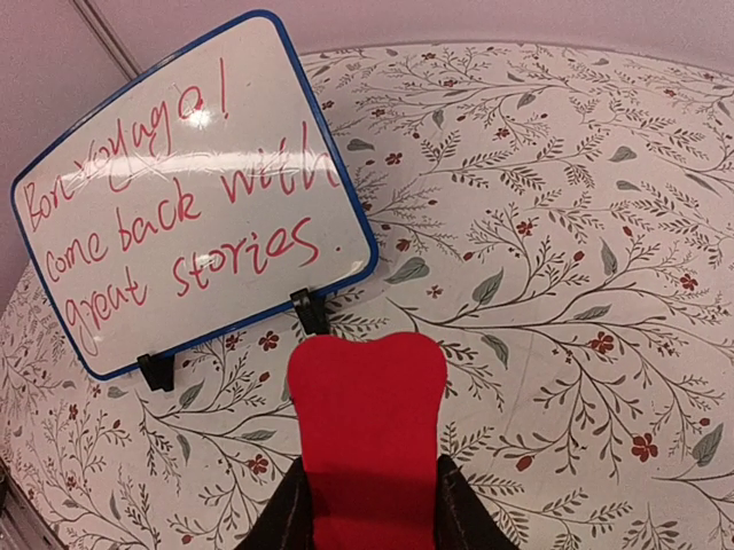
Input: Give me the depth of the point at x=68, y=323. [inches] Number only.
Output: 11
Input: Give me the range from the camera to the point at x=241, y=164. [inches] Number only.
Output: 10
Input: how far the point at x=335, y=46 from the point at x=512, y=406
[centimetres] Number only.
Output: 55
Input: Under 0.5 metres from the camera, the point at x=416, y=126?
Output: Yes.
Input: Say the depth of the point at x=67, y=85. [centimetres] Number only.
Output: 55
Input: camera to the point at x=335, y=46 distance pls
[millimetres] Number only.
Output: 531
